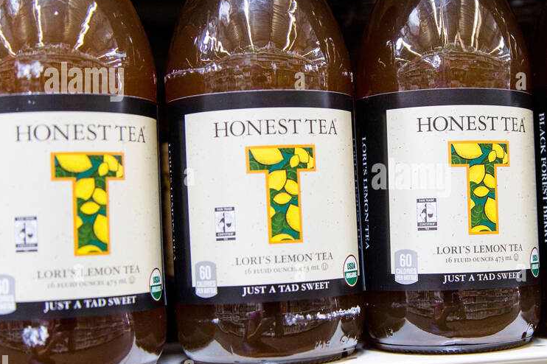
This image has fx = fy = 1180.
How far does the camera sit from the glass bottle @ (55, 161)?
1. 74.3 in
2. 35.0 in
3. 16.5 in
3
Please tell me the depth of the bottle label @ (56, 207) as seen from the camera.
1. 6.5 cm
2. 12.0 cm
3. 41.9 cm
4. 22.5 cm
3
